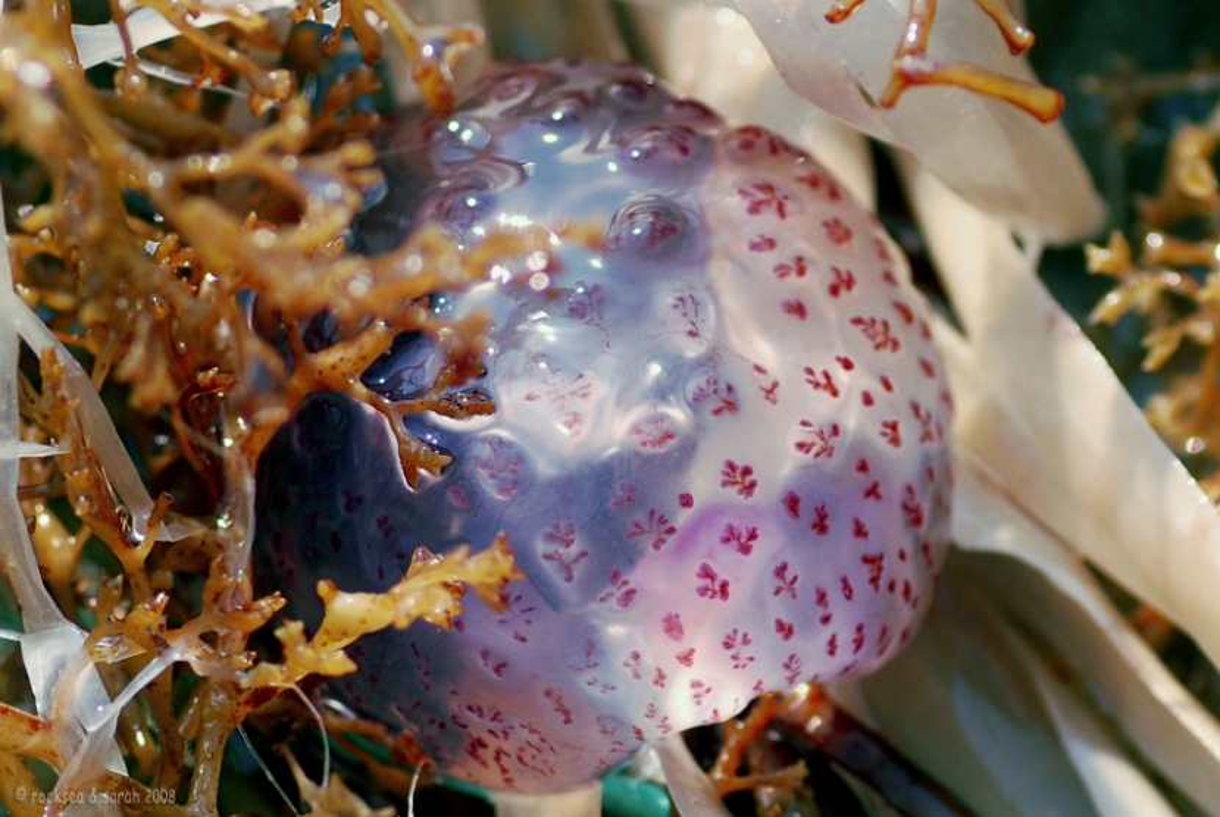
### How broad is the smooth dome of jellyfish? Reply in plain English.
Measured across, the smooth dome of jellyfish comes to 5.8 centimeters.

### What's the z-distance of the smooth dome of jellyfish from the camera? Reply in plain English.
Along the camera's viewing axis, the smooth dome of jellyfish is 15.0 centimeters out.

